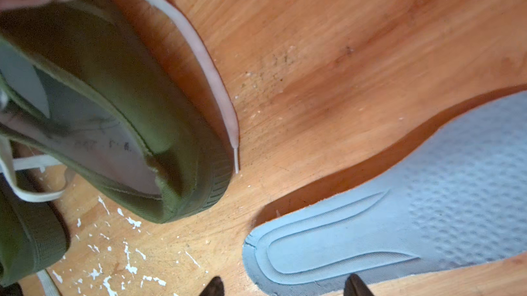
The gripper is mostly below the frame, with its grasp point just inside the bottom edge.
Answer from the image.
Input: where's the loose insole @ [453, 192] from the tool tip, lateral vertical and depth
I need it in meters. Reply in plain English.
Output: Should be 0.105 metres to the right, 0.011 metres up and 0.054 metres forward.
